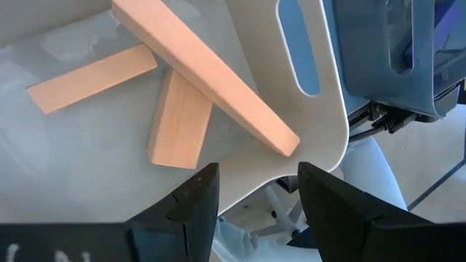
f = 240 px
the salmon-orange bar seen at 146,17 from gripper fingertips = 8.5 centimeters
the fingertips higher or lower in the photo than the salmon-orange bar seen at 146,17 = lower
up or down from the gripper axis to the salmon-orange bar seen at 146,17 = up
